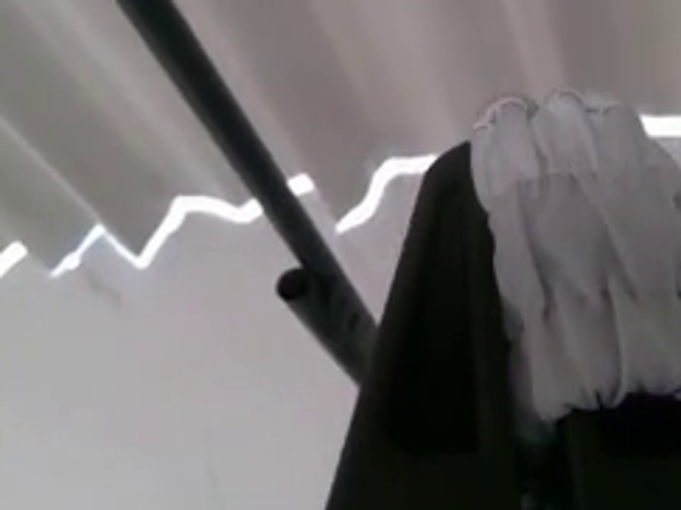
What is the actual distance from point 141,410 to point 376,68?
2.192ft

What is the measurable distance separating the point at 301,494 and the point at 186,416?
24.8 centimetres

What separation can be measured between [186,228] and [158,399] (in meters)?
0.322

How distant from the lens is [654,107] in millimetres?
1354

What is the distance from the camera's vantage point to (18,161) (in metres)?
1.501

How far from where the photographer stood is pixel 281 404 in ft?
4.683

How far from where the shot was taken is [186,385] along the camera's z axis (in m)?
1.504

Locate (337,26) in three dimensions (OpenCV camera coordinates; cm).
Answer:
(0.2, -32.2, 126.3)

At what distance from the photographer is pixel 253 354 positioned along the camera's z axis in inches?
58.65

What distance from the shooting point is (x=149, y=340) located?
1.574 m

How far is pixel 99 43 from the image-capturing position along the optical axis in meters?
1.296

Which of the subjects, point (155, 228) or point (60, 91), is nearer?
point (60, 91)

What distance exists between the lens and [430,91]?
1.355 meters

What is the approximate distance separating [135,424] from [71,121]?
490mm

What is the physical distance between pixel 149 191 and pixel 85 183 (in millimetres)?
112

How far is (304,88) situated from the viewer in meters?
1.343

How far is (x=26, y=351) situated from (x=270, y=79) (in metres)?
0.698

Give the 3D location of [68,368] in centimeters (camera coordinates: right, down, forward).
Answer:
(-45.2, 19.1, 160.3)

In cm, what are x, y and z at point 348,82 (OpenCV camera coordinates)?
(1.9, -26.0, 135.5)
